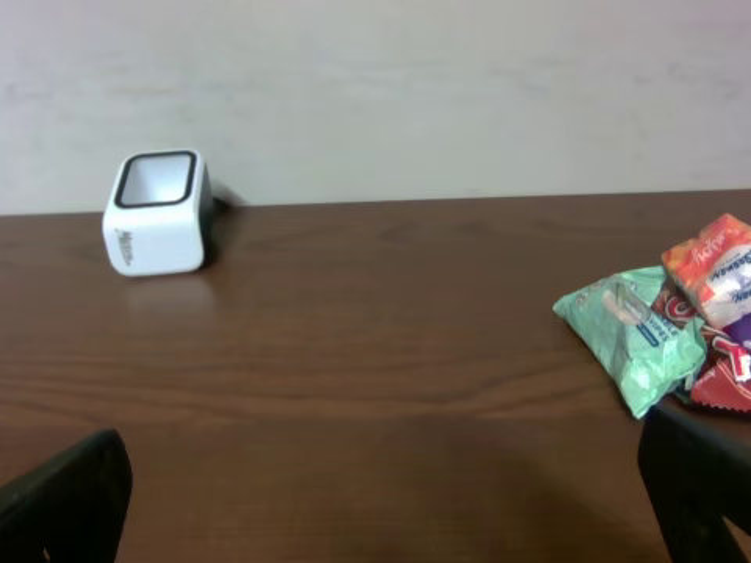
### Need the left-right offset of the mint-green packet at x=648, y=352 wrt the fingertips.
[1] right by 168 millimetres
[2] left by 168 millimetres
1

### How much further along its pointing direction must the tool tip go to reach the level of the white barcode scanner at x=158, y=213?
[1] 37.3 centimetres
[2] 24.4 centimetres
1

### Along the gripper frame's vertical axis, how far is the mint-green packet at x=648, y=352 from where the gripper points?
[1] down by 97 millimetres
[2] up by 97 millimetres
1

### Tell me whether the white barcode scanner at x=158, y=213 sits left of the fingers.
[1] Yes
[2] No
1

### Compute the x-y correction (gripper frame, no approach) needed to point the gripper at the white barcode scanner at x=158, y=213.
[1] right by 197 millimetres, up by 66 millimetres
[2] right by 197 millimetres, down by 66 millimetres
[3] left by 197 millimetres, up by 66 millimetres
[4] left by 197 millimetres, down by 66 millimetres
4

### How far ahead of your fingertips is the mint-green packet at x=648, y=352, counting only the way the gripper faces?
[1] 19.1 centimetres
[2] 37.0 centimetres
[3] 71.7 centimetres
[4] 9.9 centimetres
1

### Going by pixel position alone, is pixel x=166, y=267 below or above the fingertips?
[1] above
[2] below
1

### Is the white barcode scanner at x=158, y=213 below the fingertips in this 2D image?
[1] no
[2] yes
1

